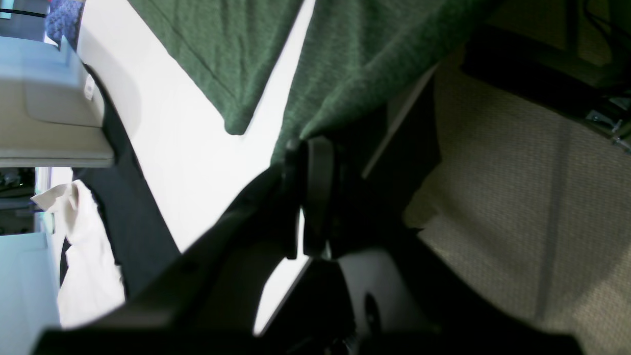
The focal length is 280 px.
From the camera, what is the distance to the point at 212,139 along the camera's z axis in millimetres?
257

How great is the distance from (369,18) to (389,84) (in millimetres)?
42

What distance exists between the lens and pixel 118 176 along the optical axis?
1.458 ft

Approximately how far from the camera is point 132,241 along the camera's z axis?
0.402 metres

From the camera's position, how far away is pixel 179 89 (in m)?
0.299

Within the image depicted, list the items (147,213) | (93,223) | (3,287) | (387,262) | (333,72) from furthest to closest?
(3,287) → (93,223) → (147,213) → (333,72) → (387,262)

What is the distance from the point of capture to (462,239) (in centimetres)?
68.5

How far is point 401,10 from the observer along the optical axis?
13.4 cm

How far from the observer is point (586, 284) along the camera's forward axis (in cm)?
54.8

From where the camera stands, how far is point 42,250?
46.42 inches

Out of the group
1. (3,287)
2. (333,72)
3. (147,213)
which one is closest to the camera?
(333,72)

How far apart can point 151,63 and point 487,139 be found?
0.676m

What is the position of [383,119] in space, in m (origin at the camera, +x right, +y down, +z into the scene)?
(0.033, -0.028, 0.134)

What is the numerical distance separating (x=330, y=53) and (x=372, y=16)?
2.7 cm

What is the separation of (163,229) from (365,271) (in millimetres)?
328

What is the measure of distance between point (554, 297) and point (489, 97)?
45.6 cm

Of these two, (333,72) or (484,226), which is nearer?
(333,72)

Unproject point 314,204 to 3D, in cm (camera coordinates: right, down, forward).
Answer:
(0.0, 0.9, 9.3)

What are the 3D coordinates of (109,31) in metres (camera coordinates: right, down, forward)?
(-0.352, -0.249, 0.470)

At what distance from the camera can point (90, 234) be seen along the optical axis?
566 millimetres

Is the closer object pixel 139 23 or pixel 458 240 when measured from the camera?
pixel 139 23

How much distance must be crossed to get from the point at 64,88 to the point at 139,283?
488 millimetres

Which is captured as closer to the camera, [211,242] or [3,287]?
[211,242]
